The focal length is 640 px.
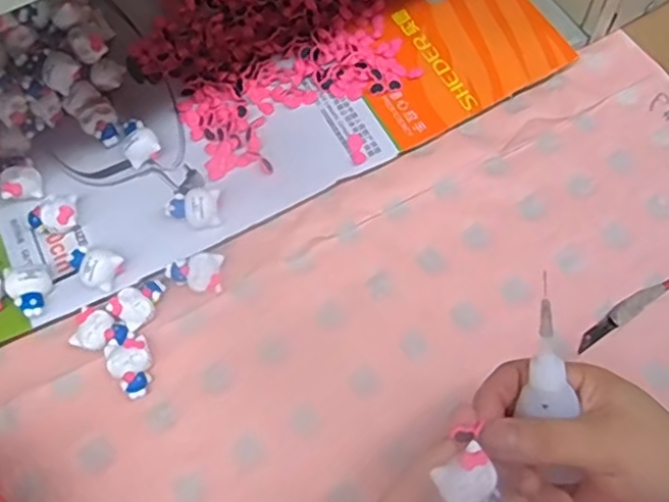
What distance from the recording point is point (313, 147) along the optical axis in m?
0.460

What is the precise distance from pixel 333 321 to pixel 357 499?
0.354 feet

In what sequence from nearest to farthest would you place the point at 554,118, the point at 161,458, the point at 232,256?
the point at 161,458 < the point at 232,256 < the point at 554,118

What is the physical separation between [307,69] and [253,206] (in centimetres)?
12.0

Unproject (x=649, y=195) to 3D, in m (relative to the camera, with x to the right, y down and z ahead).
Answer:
(0.224, -0.040, 0.450)

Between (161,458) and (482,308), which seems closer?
(161,458)

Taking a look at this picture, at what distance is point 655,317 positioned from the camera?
0.406 m

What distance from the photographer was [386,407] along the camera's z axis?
1.307 feet

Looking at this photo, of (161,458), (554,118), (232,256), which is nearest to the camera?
(161,458)

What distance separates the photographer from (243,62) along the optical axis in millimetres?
489

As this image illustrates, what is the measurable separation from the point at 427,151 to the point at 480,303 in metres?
0.117

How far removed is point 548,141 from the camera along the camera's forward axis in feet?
1.542

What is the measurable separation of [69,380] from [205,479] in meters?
0.107

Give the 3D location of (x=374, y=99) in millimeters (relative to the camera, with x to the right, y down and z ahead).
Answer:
(30, -112, 473)

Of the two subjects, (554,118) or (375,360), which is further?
(554,118)

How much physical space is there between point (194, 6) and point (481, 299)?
12.50 inches

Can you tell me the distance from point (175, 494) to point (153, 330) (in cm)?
10.1

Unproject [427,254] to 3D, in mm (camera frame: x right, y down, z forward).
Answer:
(64, 2, 439)

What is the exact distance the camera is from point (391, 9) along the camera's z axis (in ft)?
1.686

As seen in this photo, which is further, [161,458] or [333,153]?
[333,153]

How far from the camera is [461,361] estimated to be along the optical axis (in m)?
0.413

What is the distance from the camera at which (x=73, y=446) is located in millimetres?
390

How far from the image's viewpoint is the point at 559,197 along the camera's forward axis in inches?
17.79
